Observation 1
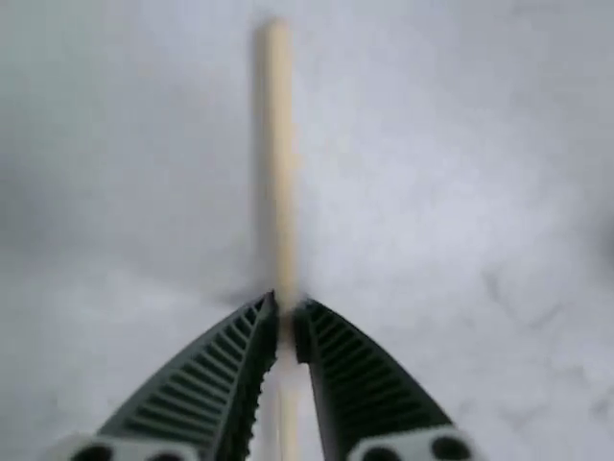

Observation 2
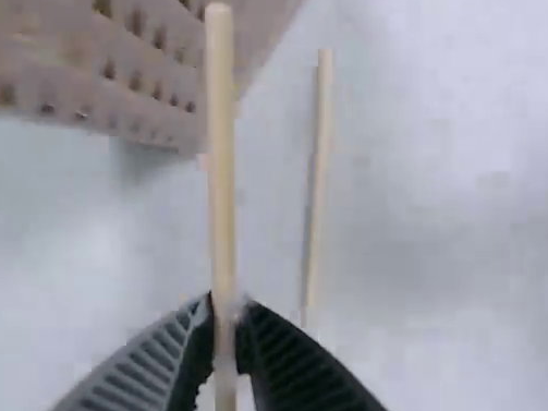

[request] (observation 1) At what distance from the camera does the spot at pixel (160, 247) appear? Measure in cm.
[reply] The spot at pixel (160, 247) sits 12.0 cm from the camera.
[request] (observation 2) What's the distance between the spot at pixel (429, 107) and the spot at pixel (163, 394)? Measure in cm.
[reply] The actual distance between the spot at pixel (429, 107) and the spot at pixel (163, 394) is close to 17.0 cm.
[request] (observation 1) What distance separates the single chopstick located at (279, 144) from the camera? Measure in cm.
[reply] The single chopstick located at (279, 144) appears at a camera distance of 11.0 cm.
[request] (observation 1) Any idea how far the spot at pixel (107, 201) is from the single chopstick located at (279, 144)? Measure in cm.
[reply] The Euclidean distance from the spot at pixel (107, 201) to the single chopstick located at (279, 144) measures 4.8 cm.
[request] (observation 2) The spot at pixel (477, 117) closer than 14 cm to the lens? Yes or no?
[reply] no
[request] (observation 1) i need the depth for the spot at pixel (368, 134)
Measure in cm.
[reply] From where the picture was taken, the spot at pixel (368, 134) is about 10.9 cm away.
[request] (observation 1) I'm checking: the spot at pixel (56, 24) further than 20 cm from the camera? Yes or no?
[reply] no
